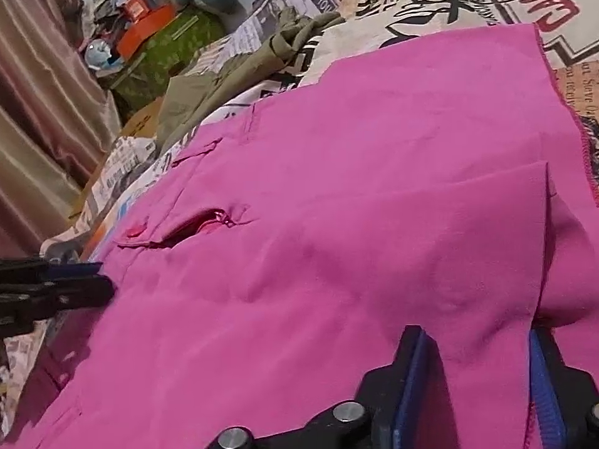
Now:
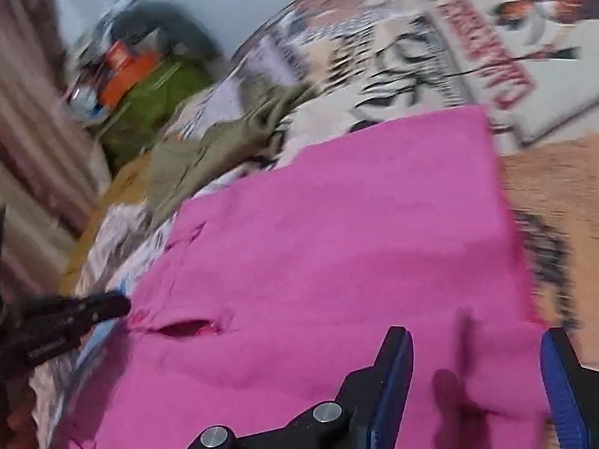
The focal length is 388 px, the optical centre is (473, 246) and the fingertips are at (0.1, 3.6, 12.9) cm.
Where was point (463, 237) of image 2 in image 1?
[514, 128]
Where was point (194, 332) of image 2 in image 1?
[198, 229]
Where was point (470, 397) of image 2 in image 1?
[523, 301]
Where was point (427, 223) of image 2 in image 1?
[473, 117]
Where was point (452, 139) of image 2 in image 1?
[499, 48]
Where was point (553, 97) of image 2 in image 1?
[598, 21]
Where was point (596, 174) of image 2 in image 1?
out of view
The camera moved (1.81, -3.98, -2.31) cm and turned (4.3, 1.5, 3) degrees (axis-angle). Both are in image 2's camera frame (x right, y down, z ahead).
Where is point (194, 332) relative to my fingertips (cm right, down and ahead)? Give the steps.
Same point in image 1: (198, 229)
Lens distortion: too large to triangulate
Depth ≈ 20.0 cm
Right of the camera ≈ -18.2 cm
Down from the camera ≈ 5.7 cm
From the fingertips = (right, down, depth) − fingertips = (-18.2, 5.7, 20.0) − (0.1, 3.6, 12.9) = (-18.3, 2.1, 7.1) cm
Between the fingers? no
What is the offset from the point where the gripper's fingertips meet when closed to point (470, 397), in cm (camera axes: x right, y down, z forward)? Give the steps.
Same point in image 1: (523, 301)
Lens distortion: too large to triangulate
Depth ≈ 15.3 cm
Right of the camera ≈ -0.1 cm
Down from the camera ≈ 6.3 cm
From the fingertips = (right, down, depth) − fingertips = (-0.1, 6.3, 15.3) − (0.1, 3.6, 12.9) = (-0.2, 2.7, 2.4) cm
Between the fingers? no
